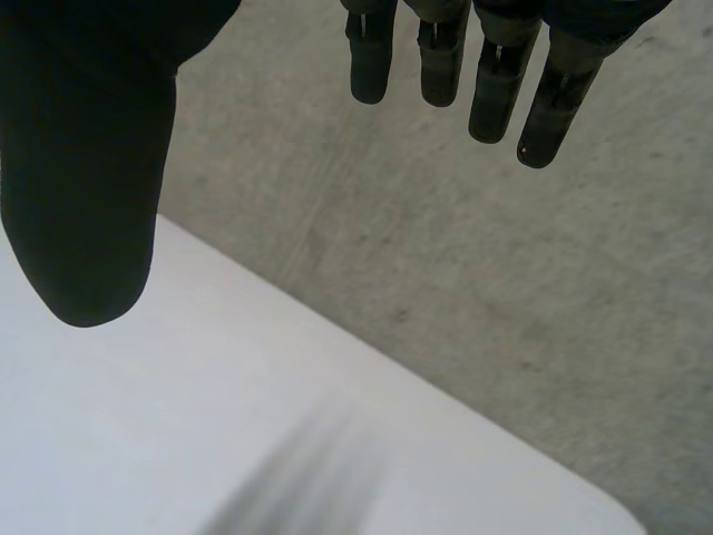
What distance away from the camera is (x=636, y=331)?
61.0cm

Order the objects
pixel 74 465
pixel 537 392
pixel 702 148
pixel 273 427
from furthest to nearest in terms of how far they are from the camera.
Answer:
pixel 537 392 → pixel 702 148 → pixel 273 427 → pixel 74 465

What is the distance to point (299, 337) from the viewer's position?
647 mm

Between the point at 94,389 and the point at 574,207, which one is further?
the point at 574,207

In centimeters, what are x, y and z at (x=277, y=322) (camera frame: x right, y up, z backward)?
(-11.1, -8.8, -65.7)

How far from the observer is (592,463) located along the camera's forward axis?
0.655m

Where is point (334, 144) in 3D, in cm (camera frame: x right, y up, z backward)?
(-2.8, 19.2, -70.5)

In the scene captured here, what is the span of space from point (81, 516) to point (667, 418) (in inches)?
27.83

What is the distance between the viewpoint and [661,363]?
1.987 feet

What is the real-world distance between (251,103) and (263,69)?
57 millimetres

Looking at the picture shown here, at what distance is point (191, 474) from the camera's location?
14.23 inches

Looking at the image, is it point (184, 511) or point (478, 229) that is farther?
point (478, 229)

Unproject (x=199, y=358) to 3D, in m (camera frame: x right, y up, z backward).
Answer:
(-0.173, -0.107, -0.495)

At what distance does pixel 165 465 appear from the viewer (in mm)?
357

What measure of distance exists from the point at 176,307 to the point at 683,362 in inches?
27.05

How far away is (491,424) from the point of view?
0.686 m

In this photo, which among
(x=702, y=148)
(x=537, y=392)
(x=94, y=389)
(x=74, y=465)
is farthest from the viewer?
(x=537, y=392)

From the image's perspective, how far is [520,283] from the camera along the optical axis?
65.0 centimetres

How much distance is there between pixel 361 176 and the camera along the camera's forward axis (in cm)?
70.0

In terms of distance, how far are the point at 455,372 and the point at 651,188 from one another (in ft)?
1.247

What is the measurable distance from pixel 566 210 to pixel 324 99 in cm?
40.1

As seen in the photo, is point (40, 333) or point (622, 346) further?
point (622, 346)

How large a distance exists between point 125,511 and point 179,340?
215 mm
